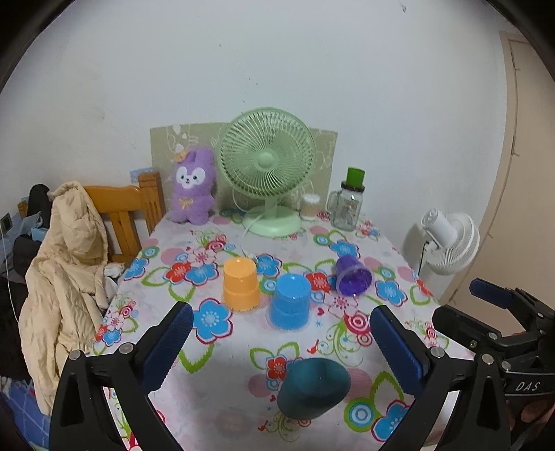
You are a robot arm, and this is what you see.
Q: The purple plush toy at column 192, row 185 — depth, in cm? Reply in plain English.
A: The purple plush toy at column 192, row 185 has a depth from the camera of 54.4 centimetres.
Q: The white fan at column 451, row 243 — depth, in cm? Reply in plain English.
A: The white fan at column 451, row 243 has a depth from the camera of 65.0 centimetres.
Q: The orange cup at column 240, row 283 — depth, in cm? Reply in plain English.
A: The orange cup at column 240, row 283 has a depth from the camera of 32.1 centimetres.
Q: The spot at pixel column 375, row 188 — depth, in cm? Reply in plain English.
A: The spot at pixel column 375, row 188 has a depth from the camera of 72.5 centimetres.
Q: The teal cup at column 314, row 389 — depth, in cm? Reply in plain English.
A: The teal cup at column 314, row 389 has a depth from the camera of 15.3 centimetres.
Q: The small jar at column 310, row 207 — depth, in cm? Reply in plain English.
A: The small jar at column 310, row 207 has a depth from the camera of 64.9 centimetres.
